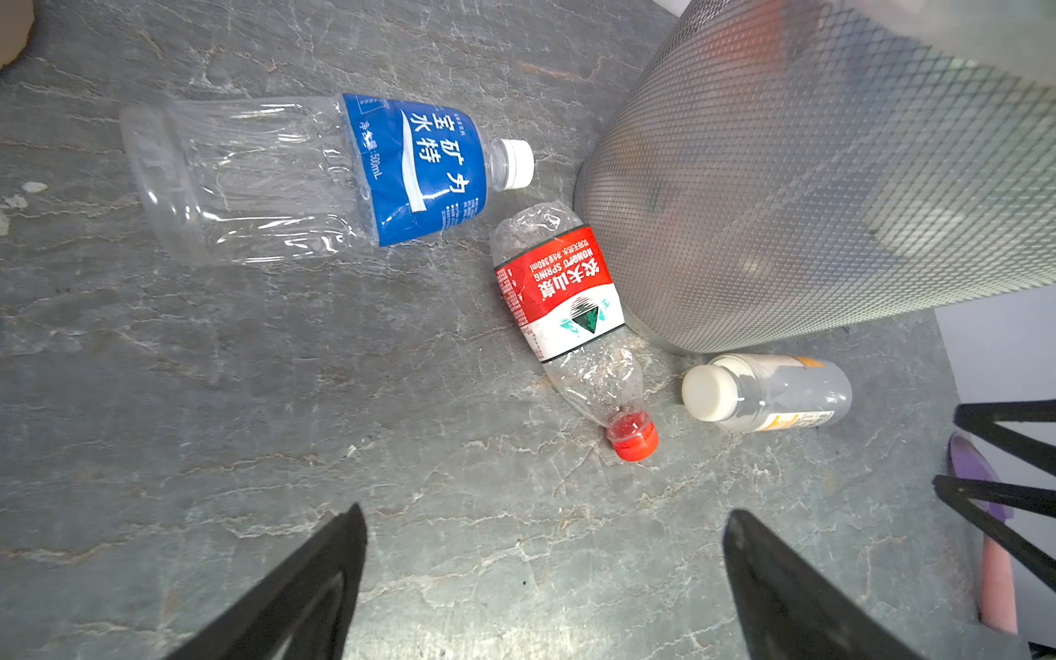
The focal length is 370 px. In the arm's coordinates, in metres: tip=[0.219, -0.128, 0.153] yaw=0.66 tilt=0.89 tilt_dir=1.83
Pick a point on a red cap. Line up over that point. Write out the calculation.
Red cap: pixel (635, 439)
Going straight down, the gripper lands at: (424, 495)
Error right in the image ≈ 0.129 m
Error up in the image ≈ 0.030 m
Image right, in the arm's axes = (cos(yaw), sin(yaw)) = (cos(0.66), sin(0.66)) = (0.790, 0.613)
Image up, in the arm's axes = (-sin(yaw), cos(yaw)) = (-0.613, 0.790)
Move = error right · image right + error up · image up = 0.129 · (0.790, 0.613) + 0.030 · (-0.613, 0.790) = (0.084, 0.103) m
Goal = tip + move = (0.219, -0.128) + (0.084, 0.103) = (0.303, -0.025) m
Distance to move = √(0.084² + 0.103²) = 0.133 m
Lined up before the move (within 0.02 m)? 0.133 ≥ 0.02, so no
